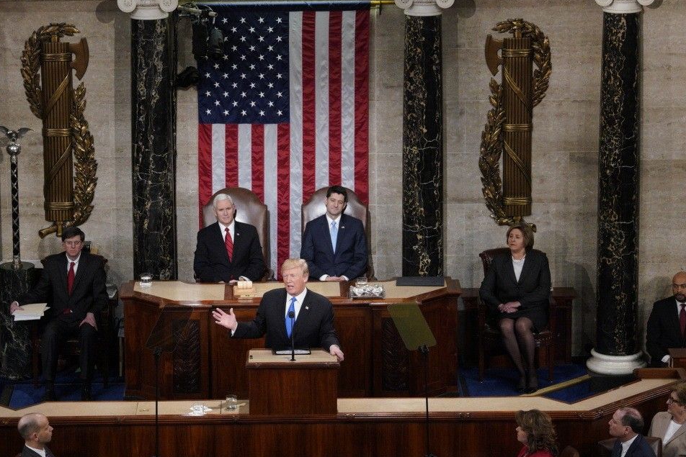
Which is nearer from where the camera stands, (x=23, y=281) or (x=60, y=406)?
(x=60, y=406)

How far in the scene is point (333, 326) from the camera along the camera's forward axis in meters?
13.1

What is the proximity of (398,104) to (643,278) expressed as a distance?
111 inches

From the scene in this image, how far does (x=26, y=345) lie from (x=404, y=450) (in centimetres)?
489

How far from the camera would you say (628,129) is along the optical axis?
15.1m

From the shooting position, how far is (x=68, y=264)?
48.9 ft

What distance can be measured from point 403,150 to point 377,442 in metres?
4.36

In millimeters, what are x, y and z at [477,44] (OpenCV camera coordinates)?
(1268, -1741, 15481)

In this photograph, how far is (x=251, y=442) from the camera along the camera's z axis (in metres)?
11.6

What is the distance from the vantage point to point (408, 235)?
15.4m

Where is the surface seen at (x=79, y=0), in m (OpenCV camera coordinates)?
(-2.46, -2.13, 15.19)

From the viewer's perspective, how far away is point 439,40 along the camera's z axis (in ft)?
49.2

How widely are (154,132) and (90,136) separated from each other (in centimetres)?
75

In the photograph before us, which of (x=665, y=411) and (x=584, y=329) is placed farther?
(x=584, y=329)

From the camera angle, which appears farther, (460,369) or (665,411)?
(460,369)

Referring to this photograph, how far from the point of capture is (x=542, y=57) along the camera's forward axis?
607 inches

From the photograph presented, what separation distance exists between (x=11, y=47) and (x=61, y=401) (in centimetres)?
352

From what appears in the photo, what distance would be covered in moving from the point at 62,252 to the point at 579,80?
5137 mm

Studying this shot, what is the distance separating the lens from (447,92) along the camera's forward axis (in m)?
15.6

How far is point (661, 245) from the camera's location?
15398 millimetres

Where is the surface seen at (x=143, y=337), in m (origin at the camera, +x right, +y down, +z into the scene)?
(-1.75, 0.95, 14.32)
